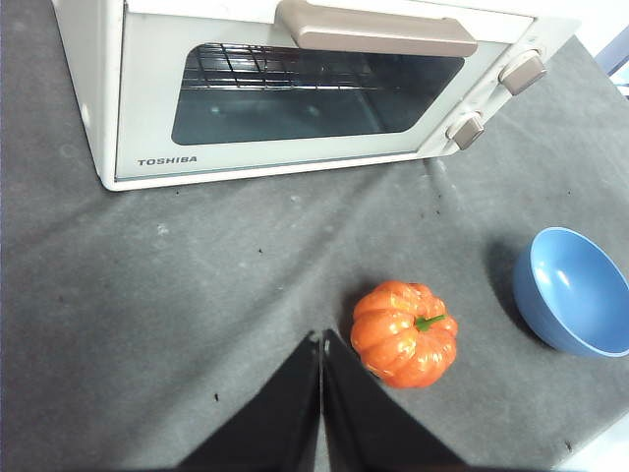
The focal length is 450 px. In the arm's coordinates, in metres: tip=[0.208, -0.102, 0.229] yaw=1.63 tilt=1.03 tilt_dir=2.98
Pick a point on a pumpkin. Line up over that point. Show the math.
Pumpkin: pixel (405, 329)
Going straight down, the gripper lands at: (206, 470)
Error right in the image ≈ 0.125 m
Error up in the image ≈ 0.093 m
Image right, in the arm's axes = (cos(yaw), sin(yaw)) = (cos(1.63), sin(1.63)) = (-0.059, 0.998)
Image up, in the arm's axes = (-sin(yaw), cos(yaw)) = (-0.998, -0.059)
Move = error right · image right + error up · image up = 0.125 · (-0.059, 0.998) + 0.093 · (-0.998, -0.059) = (-0.100, 0.119) m
New position = tip + move = (0.208, -0.102) + (-0.100, 0.119) = (0.108, 0.017) m
Distance to move = √((-0.100)² + 0.119²) = 0.155 m
Lined up already (within 0.02 m)? 0.155 ≥ 0.02, so no
